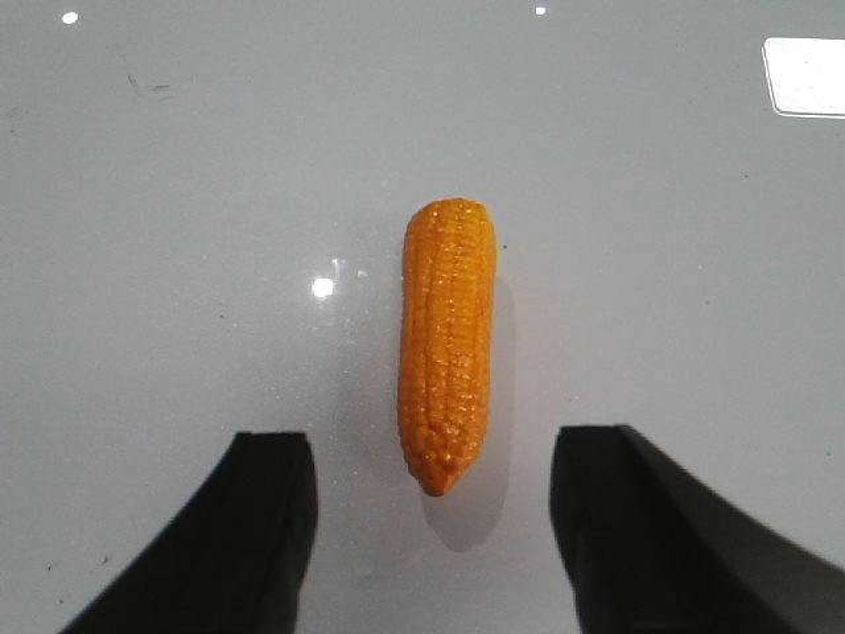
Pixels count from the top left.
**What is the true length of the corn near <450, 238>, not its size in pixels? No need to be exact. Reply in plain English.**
around 132 mm

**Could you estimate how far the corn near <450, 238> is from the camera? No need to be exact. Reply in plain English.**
The corn near <450, 238> sits about 291 mm away.

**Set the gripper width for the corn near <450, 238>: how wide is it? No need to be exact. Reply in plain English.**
Around 37 mm across.

